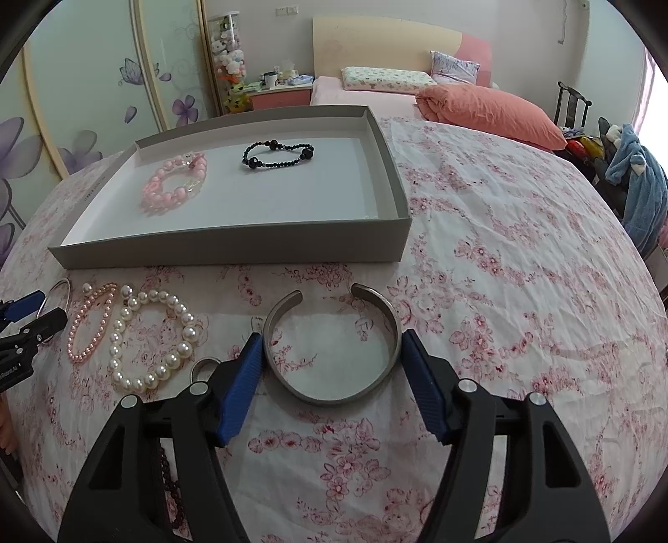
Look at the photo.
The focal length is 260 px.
Prompt: What's the camera's distance to the grey open cuff seen at [395, 328]? (Unit: metres) Round it. Number only.
Response: 0.13

Prompt: What's the as-the-crow-flies distance from the spot at pixel [184, 381] to the spot at pixel [409, 293]? (Unit: metres) Round it. Number only.
Response: 0.13

Prompt: From where this photo was taken, how far away is the spot at pixel [409, 293]? (Unit: metres) Round it. Number only.
Response: 0.14

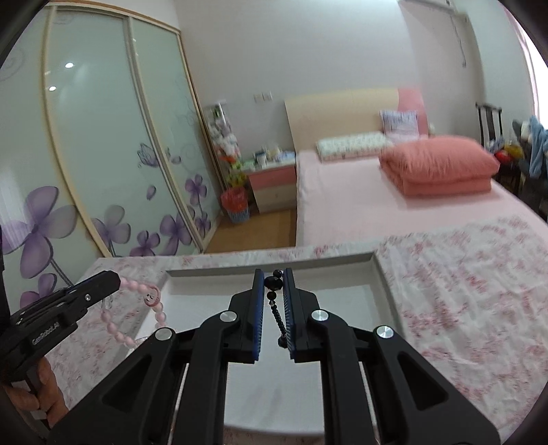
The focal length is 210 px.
Prompt: What's the camera's distance to the spot at pixel [304, 239]? (Unit: metres) Round it. Number only.
Response: 0.89

Prompt: What's the as-the-crow-flies distance from the tray seen at [383, 294] to the spot at pixel [359, 297]? (Unit: metres) Round it. Number only.
Response: 0.03

Prompt: From where this photo was taken, how far away is the tray seen at [383, 294]? (Unit: metres) Round it. Number only.
Response: 0.21

